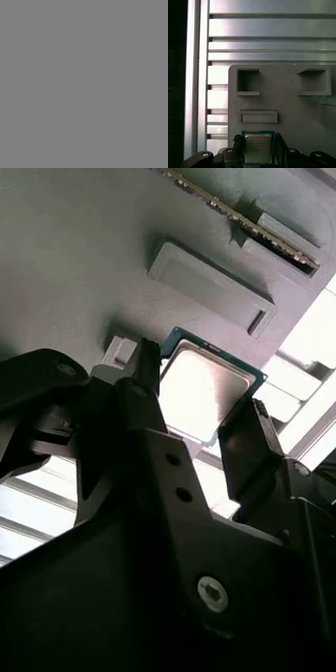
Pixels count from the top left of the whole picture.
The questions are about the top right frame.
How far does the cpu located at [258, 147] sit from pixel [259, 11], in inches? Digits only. 8.3
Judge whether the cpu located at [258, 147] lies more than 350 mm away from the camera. no
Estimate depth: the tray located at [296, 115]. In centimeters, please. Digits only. 21.6
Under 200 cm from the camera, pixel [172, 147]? yes
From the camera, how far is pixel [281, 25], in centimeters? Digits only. 23.3
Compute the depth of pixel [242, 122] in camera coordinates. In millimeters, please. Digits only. 207
